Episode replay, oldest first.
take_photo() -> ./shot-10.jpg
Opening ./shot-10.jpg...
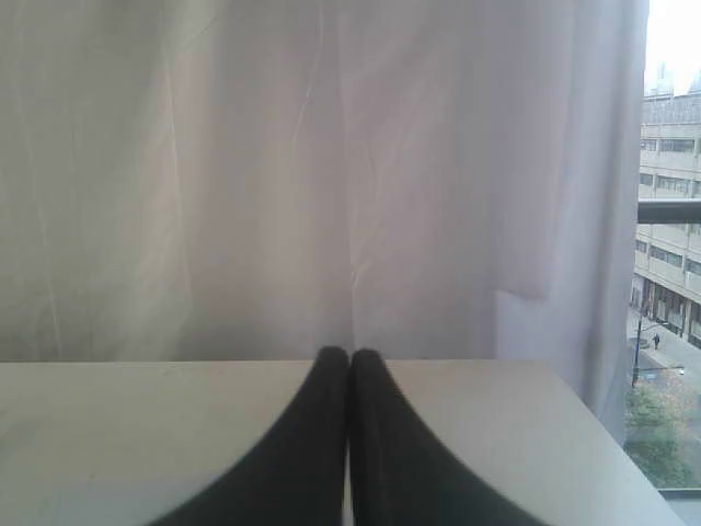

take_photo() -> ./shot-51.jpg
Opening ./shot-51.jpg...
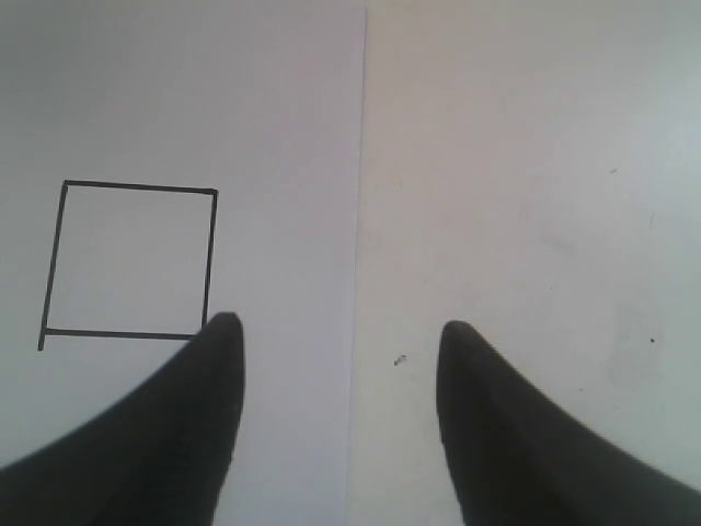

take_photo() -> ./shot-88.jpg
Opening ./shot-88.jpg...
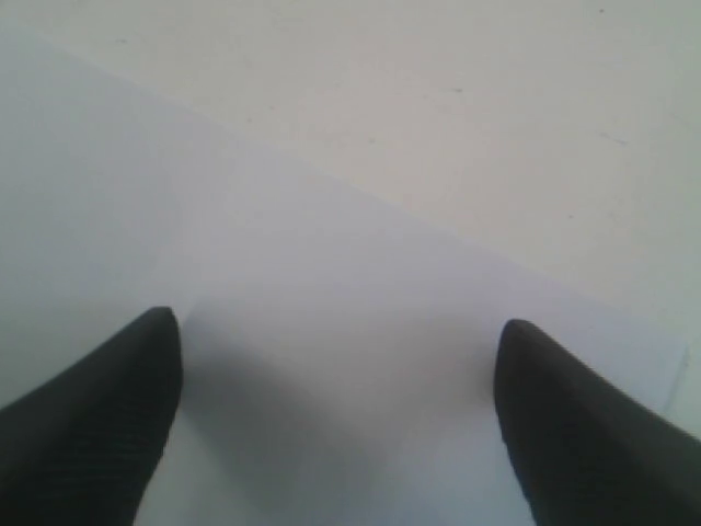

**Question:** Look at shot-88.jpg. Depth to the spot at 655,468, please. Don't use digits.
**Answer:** Sixty-nine millimetres

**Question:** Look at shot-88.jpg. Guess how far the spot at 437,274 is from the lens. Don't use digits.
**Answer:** One hundred thirty-nine millimetres

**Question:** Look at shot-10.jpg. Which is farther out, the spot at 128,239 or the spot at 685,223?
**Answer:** The spot at 685,223

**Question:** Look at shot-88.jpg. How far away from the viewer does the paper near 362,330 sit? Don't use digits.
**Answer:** One hundred thirty-six millimetres

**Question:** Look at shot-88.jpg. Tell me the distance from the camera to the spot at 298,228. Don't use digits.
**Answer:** One hundred thirty-nine millimetres

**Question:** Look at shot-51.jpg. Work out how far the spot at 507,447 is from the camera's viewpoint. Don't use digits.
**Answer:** Seventy-eight millimetres

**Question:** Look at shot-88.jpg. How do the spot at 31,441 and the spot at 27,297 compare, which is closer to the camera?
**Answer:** The spot at 31,441

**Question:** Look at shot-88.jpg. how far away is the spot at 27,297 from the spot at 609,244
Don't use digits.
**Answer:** One hundred forty-eight millimetres

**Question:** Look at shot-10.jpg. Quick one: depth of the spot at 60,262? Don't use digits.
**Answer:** Eight hundred twenty-nine millimetres

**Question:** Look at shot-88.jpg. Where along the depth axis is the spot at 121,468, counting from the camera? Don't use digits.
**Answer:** Seventy-nine millimetres

